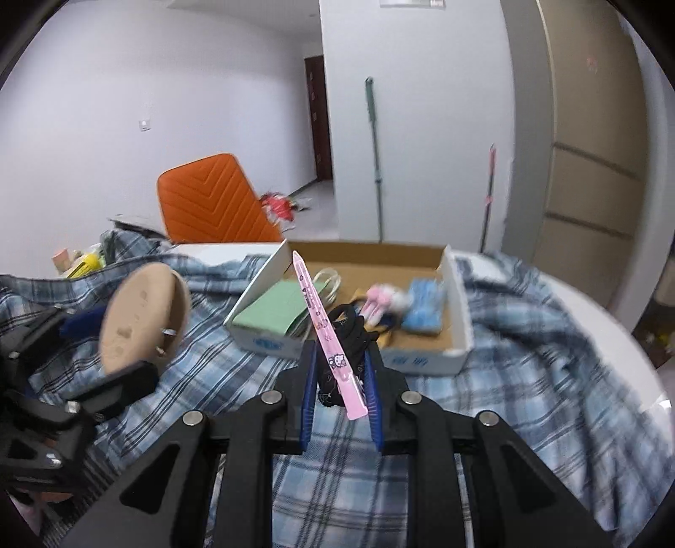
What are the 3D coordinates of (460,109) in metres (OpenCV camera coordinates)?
(0.597, -0.826, 0.934)

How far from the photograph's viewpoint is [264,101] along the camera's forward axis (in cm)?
244.9

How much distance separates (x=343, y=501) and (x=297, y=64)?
171.89 inches

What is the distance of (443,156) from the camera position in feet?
3.616

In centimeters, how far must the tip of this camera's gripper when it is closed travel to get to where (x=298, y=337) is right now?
11.3

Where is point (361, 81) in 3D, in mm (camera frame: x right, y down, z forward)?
(128, -997, 1002)

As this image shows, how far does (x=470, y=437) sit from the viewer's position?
0.200 feet

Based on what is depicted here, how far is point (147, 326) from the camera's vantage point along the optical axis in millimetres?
99

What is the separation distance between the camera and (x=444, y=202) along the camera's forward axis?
123.3 centimetres

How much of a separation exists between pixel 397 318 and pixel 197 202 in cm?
85.1

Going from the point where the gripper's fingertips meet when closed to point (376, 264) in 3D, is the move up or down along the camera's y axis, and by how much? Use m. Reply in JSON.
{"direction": "up", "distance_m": 0.062}

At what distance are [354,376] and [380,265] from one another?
28.7 cm

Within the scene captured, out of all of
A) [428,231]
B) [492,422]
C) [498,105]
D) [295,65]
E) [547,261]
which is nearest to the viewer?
[492,422]

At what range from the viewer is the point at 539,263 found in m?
0.758

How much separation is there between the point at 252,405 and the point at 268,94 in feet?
11.171

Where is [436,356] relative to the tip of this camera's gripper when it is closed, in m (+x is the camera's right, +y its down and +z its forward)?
(0.086, 0.028, 0.077)

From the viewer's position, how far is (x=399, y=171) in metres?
1.222

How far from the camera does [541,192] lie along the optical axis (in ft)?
2.228

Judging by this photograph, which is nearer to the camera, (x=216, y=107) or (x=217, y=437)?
(x=217, y=437)

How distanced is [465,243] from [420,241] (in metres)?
0.257

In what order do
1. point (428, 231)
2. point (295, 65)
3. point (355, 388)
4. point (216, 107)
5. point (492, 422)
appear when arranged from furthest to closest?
1. point (295, 65)
2. point (216, 107)
3. point (428, 231)
4. point (355, 388)
5. point (492, 422)

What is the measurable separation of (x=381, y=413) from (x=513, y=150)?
1405mm

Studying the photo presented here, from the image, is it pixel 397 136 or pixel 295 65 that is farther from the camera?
pixel 295 65

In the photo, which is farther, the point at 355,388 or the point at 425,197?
the point at 425,197

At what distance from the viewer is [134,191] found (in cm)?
129.2

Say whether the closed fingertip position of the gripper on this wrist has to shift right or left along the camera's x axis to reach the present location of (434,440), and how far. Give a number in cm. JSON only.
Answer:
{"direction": "right", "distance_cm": 2.6}

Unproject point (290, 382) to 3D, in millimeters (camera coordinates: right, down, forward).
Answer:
(-16, 37, 88)
